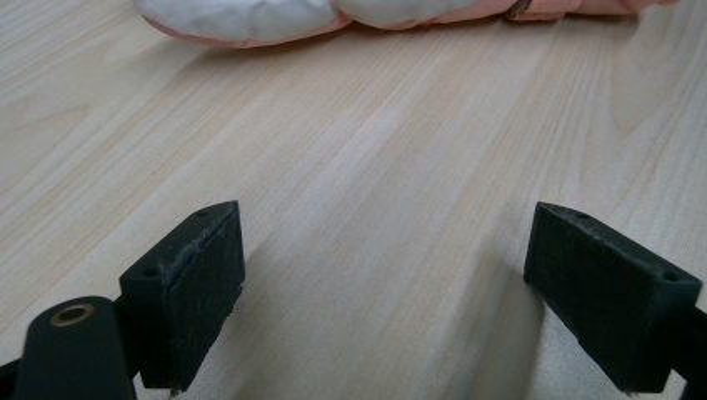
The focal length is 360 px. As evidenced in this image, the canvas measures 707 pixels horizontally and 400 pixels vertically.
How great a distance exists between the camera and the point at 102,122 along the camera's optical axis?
129mm

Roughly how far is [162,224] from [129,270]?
0.179 feet

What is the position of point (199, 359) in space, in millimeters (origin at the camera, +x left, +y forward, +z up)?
(30, 70, -31)

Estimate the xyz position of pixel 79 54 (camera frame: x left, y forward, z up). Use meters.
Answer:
(0.111, 0.145, 0.059)

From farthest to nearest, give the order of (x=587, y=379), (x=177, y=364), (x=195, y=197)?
1. (x=195, y=197)
2. (x=587, y=379)
3. (x=177, y=364)

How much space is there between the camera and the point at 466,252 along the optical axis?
0.354 ft

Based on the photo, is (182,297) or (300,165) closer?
(182,297)

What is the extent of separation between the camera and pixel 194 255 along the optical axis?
0.068 m

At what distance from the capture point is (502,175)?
0.395 ft

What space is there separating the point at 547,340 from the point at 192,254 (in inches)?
3.61

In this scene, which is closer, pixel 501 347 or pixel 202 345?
pixel 202 345

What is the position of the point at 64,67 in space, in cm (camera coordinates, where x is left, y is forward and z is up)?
(11.4, 14.1, 5.2)

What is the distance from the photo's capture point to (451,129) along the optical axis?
129mm

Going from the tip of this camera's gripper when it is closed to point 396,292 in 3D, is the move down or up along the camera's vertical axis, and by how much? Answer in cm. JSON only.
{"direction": "down", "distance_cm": 1.9}

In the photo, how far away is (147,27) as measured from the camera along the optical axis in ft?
0.502

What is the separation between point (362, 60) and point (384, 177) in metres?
0.055

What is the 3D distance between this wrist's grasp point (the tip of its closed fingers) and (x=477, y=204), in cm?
3.1

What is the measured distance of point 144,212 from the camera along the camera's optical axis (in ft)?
0.369

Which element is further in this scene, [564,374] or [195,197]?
[195,197]

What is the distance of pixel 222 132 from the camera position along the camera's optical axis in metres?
0.127

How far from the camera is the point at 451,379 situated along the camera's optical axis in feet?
0.303

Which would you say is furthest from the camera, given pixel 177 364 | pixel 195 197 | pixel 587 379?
pixel 195 197

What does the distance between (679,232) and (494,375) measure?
0.251 ft

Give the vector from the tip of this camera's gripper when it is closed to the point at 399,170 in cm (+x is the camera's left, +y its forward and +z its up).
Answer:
(-0.6, 0.7, 1.7)

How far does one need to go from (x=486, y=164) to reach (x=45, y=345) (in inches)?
4.66

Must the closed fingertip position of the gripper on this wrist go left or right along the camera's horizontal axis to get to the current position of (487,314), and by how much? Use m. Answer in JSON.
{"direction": "right", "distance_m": 0.027}

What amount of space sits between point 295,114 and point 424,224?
61 millimetres
